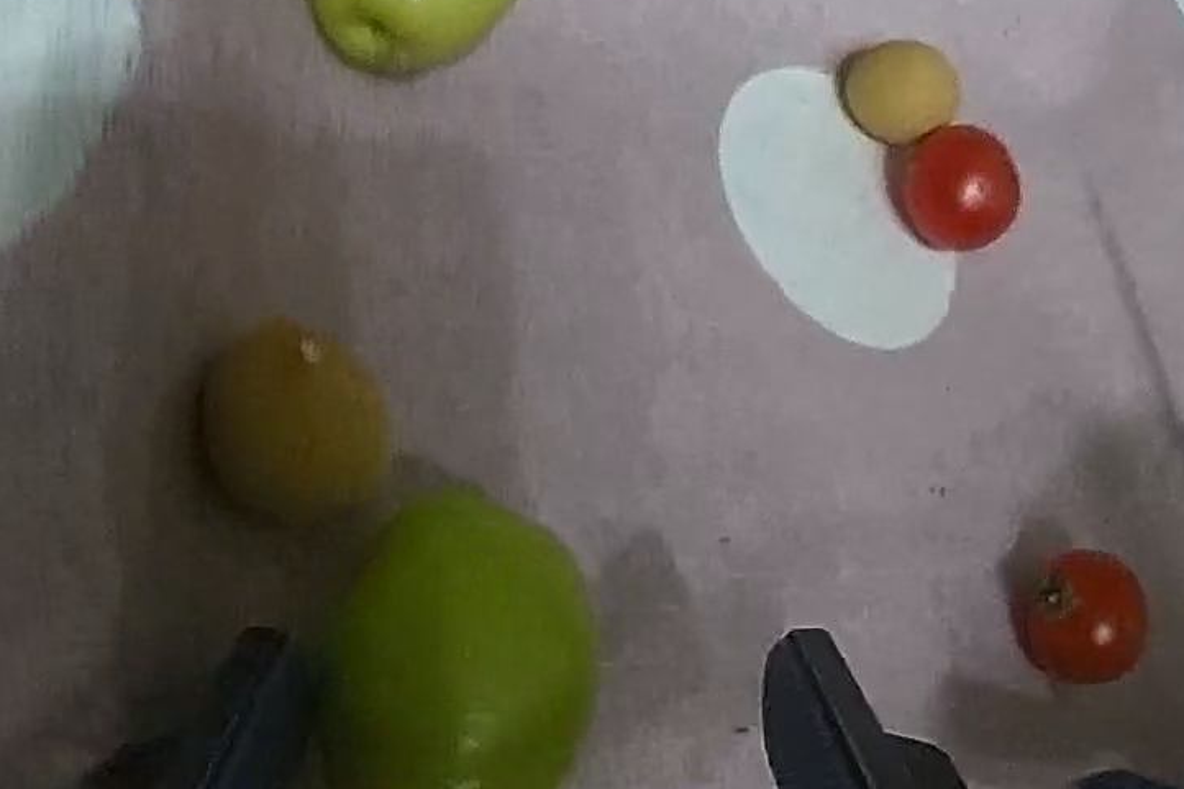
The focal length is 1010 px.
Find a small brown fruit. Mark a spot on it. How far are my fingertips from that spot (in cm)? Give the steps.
Where the fingertips would meet: at (537, 649), depth ≈ 13.1 cm
Small brown fruit: at (296, 420), depth ≈ 12.7 cm
Forward = object depth - fingertip depth = 12.7 - 13.1 = -0.4 cm
Right of the fingertips ≈ -3.1 cm
Down from the fingertips ≈ -3.0 cm
Distance = √(forward² + right² + down²) = √((-0.4)² + (-3.1)² + (-3.0)²) = 4.3 cm
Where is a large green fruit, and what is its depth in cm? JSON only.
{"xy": [459, 688], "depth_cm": 11.1}
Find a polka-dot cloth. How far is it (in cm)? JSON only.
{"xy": [386, 286], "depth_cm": 16.3}
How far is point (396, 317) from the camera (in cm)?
16.2
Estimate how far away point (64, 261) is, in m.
0.11
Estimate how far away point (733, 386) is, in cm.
18.6
